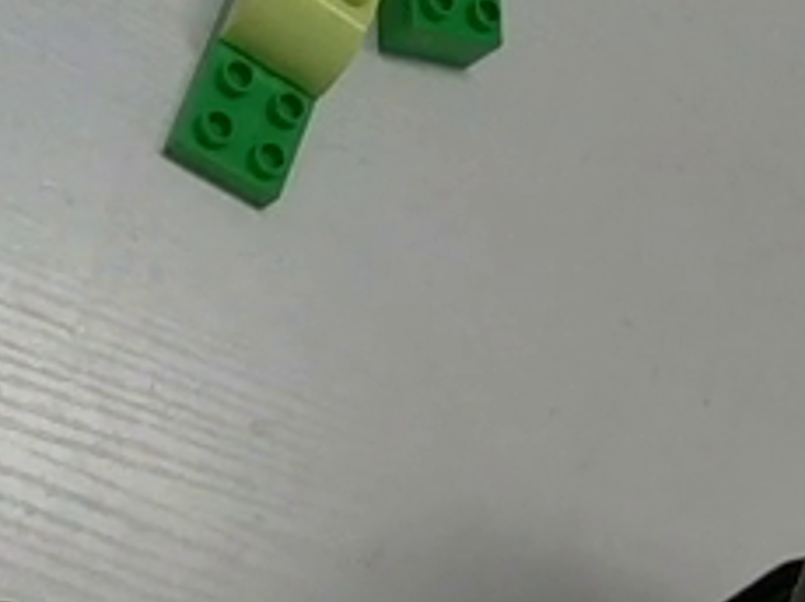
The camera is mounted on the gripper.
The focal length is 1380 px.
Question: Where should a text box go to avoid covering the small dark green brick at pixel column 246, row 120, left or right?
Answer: right

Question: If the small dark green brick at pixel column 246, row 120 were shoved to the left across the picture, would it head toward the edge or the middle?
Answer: the edge

